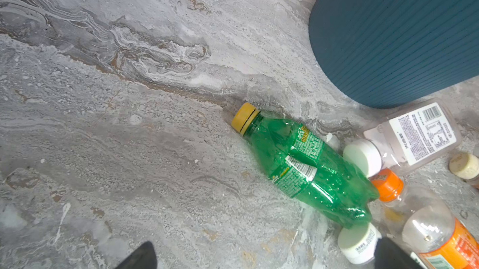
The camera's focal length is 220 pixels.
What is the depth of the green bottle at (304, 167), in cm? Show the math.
Actual size ≈ 15.7 cm
Opposite edges: (236, 113), (371, 220)
Apparent size = √((371 - 236)² + (220 - 113)²) = 172 px
Depth = focal length · actual size / apparent size = 220 · 15.7 / 172 = 20.1 cm
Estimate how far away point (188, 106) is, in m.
0.239
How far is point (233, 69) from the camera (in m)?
0.266
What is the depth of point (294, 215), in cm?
23.7
